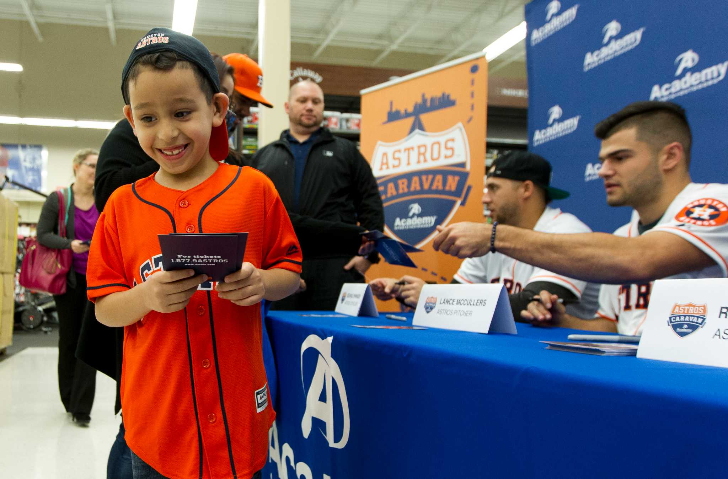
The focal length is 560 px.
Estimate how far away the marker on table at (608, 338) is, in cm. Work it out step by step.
Opposite edges: (567, 336), (640, 339)
Actual size: about 13.5 cm
Apparent size = sqrt((640 - 567)^2 + (339 - 336)^2) = 73 px
Depth = focal length * actual size / apparent size = 560 * 13.5 / 73 = 103.6 cm
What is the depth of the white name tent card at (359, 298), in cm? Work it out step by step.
Opposite edges: (334, 309), (377, 309)
Actual size: about 12.7 cm
Apparent size = 377 - 334 = 43 px
Depth = focal length * actual size / apparent size = 560 * 12.7 / 43 = 165.4 cm
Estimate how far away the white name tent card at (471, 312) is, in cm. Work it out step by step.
Opposite edges: (413, 317), (514, 320)
Actual size: about 20.9 cm
Apparent size = sqrt((514 - 413)^2 + (320 - 317)^2) = 101 px
Depth = focal length * actual size / apparent size = 560 * 20.9 / 101 = 115.9 cm
